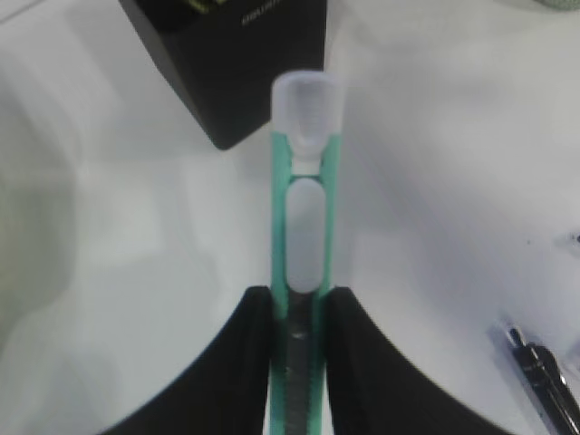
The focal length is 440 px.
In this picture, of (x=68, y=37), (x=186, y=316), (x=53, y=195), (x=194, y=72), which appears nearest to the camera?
(x=194, y=72)

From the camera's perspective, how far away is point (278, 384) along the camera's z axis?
0.109m

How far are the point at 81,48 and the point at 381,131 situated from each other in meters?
0.186

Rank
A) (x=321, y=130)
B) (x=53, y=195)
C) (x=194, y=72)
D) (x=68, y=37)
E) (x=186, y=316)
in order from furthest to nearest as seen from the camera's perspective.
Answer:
(x=68, y=37), (x=53, y=195), (x=186, y=316), (x=194, y=72), (x=321, y=130)

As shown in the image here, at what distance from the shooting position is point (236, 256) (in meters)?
0.234

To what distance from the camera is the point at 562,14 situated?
262 mm

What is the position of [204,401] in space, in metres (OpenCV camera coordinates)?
(-0.013, 0.031, 0.070)

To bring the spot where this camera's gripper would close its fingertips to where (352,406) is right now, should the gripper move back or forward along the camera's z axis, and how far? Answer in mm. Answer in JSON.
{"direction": "back", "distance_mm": 44}

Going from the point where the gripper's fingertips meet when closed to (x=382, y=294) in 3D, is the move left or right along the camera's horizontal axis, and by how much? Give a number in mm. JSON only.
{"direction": "right", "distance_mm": 44}

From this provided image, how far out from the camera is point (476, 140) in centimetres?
24.4

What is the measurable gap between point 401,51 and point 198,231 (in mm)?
155

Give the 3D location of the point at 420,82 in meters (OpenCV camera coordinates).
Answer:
(0.073, -0.068, 0.255)

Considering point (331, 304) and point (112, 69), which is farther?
point (112, 69)

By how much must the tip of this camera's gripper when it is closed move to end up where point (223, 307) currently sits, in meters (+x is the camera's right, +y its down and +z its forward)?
(-0.037, 0.022, 0.107)

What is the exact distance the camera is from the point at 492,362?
0.215 m

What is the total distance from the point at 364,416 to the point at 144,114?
23.0 cm

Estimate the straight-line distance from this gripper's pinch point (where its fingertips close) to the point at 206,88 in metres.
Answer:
0.116

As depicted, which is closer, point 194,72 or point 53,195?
point 194,72

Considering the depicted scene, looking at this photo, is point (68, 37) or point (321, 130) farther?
point (68, 37)

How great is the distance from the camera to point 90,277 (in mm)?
235

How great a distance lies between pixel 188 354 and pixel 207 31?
0.152m

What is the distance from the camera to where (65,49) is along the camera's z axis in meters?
0.272

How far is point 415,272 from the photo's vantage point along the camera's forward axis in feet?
0.748

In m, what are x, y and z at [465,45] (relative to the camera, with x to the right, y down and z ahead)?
(0.101, -0.090, 0.259)

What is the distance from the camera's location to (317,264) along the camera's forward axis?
10.0cm

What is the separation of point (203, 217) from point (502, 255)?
15.6cm
